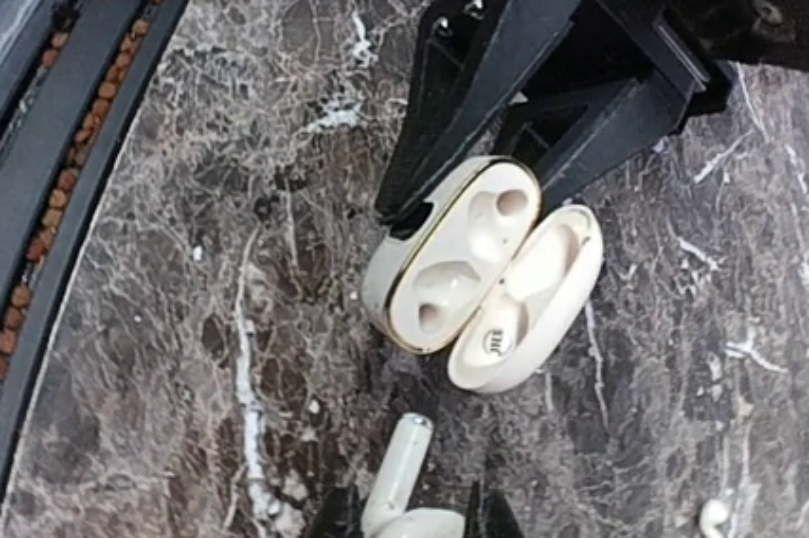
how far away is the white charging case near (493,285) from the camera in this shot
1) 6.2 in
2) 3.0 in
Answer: 1
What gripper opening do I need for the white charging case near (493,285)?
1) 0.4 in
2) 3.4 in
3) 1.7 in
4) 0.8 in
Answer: 3
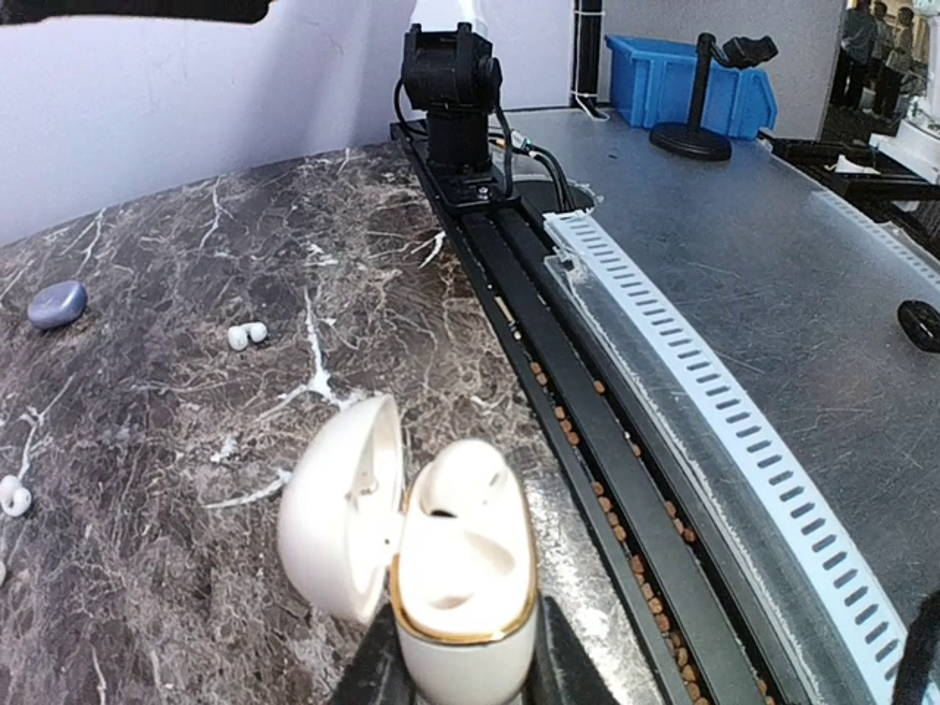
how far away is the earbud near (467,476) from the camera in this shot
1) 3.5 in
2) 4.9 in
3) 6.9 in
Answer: 1
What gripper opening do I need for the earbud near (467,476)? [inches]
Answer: 0.7 in.
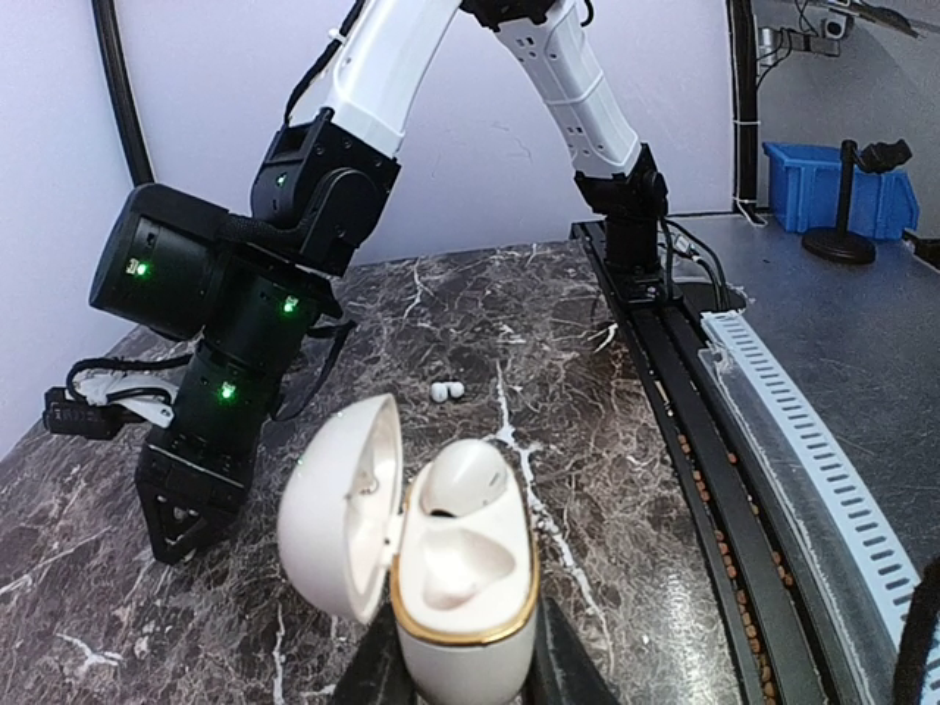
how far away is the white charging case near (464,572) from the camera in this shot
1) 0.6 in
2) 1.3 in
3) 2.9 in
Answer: 3
